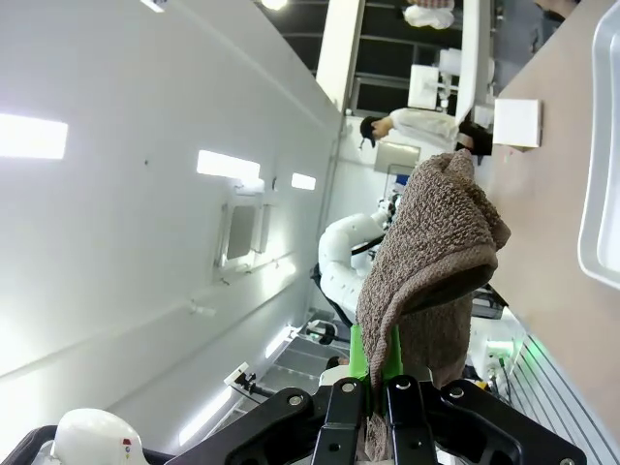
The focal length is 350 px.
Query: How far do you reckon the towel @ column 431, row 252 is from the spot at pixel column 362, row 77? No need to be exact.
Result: 688 cm.
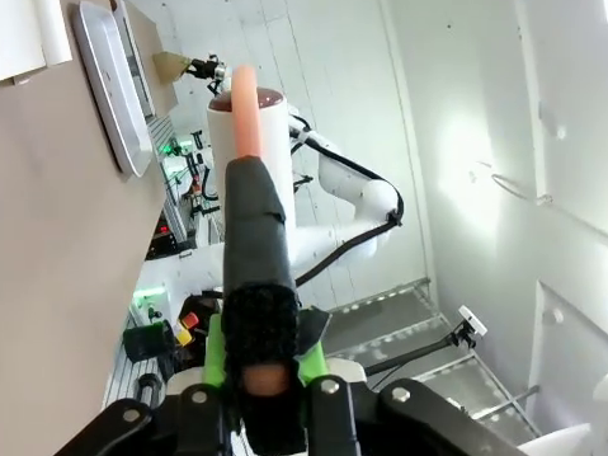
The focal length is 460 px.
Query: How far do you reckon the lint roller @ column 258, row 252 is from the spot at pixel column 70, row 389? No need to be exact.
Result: 37 cm.
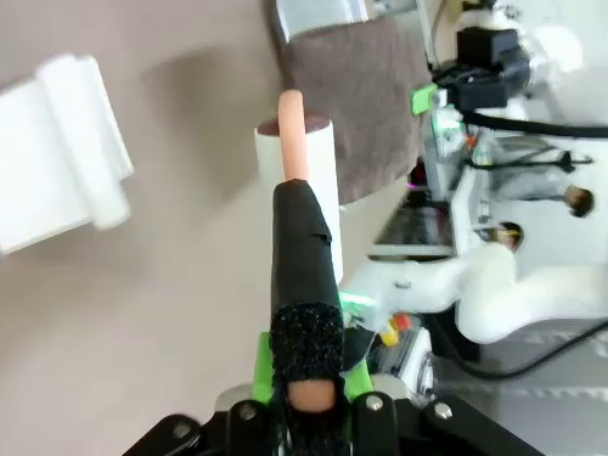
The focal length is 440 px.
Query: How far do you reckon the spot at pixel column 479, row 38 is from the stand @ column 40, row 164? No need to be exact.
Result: 41 cm.
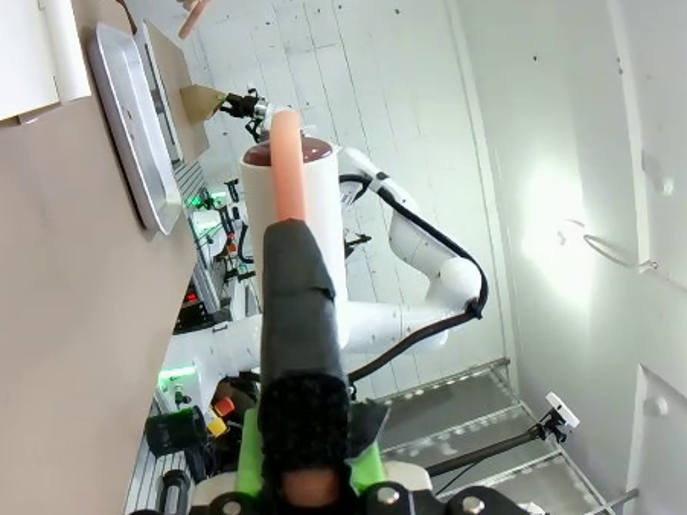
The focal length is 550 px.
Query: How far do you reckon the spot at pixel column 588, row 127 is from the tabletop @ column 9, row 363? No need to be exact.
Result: 300 cm.
